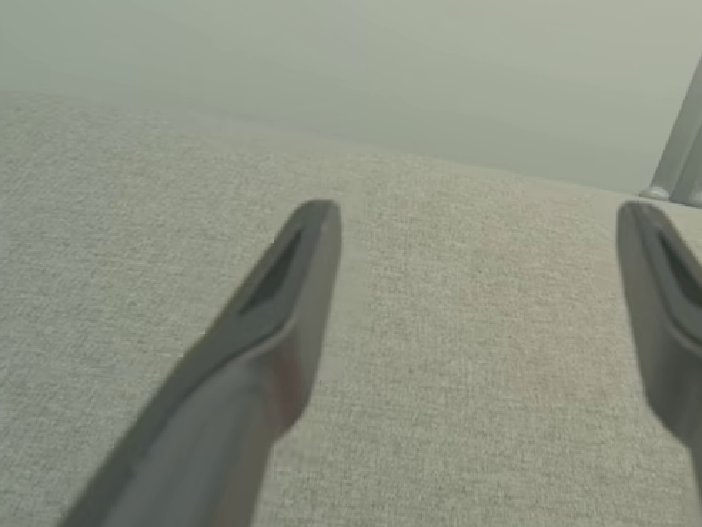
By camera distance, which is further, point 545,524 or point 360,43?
point 360,43

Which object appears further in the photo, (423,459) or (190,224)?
(190,224)

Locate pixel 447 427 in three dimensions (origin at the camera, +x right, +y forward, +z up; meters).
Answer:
(0.037, 0.266, -0.061)

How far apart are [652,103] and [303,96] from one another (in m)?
0.385

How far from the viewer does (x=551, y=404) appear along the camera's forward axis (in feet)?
0.916

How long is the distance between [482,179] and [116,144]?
22.5cm

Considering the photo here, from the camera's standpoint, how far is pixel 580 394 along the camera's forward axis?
28.5 centimetres

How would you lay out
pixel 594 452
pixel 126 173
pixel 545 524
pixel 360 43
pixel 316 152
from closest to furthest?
pixel 545 524 → pixel 594 452 → pixel 126 173 → pixel 316 152 → pixel 360 43

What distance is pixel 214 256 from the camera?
33.3 centimetres

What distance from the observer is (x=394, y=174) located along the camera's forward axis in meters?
0.432

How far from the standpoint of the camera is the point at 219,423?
0.243ft

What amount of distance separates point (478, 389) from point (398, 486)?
57mm

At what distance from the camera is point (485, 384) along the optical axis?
0.935ft

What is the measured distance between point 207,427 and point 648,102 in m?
0.750

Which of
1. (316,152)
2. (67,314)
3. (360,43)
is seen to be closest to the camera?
(67,314)

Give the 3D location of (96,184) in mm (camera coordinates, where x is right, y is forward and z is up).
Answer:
(-128, 378, 42)

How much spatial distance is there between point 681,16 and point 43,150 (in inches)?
23.67

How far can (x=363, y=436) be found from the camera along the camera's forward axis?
0.852 ft

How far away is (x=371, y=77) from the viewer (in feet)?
2.429

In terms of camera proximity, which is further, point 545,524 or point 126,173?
point 126,173

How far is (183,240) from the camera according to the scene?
0.342 m

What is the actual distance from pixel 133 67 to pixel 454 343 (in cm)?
59.8

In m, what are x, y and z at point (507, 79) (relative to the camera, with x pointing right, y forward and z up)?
(0.170, 0.721, 0.199)
